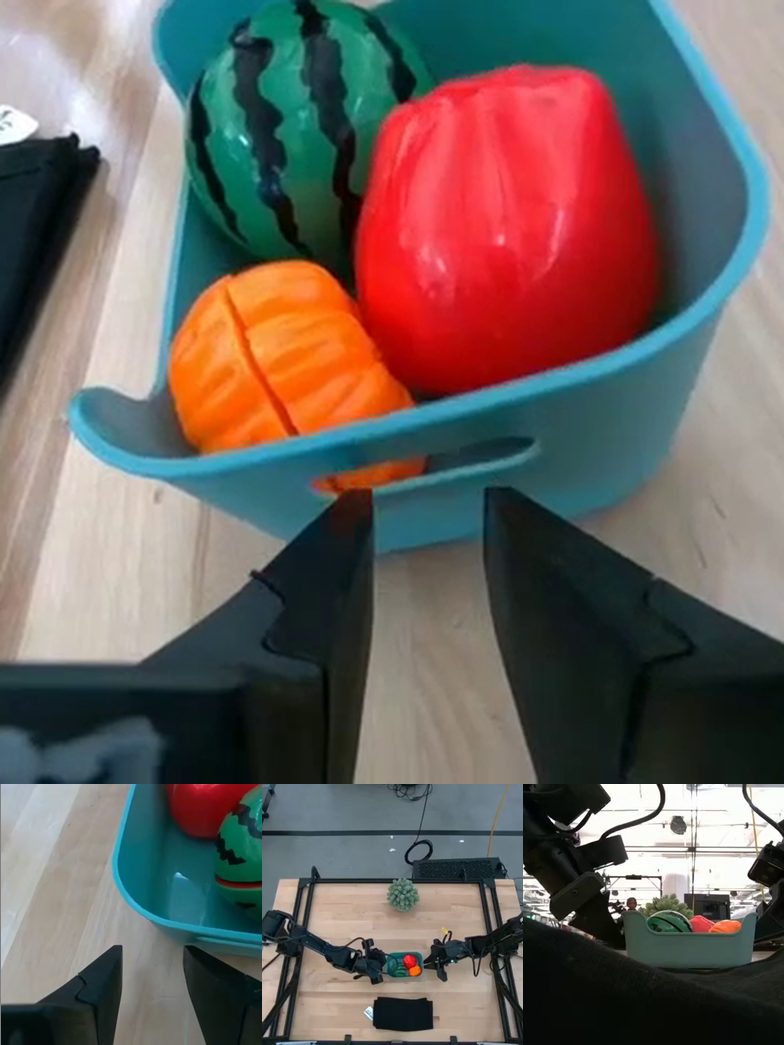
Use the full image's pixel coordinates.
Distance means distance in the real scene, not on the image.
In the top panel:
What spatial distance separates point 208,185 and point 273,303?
4.7cm

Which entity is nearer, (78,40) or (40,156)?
(40,156)

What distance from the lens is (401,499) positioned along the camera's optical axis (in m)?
0.112

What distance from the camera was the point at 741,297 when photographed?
0.148 m

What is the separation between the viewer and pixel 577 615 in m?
0.070

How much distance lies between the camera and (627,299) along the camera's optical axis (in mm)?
115

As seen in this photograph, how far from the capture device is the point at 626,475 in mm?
119

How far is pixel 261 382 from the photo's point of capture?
112 mm

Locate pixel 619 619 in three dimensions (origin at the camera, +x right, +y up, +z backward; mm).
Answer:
(21, -21, -65)

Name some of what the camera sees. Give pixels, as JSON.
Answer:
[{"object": "tupperware", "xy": [682, 327]}]

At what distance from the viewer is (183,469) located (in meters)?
0.093

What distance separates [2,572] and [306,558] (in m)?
0.124

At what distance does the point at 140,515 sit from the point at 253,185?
80mm

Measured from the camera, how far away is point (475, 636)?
126 millimetres

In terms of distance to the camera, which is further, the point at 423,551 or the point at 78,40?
the point at 78,40

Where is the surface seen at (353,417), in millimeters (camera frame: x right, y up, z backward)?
(-6, -4, -111)

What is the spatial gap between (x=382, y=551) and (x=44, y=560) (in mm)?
87

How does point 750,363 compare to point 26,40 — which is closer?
point 750,363
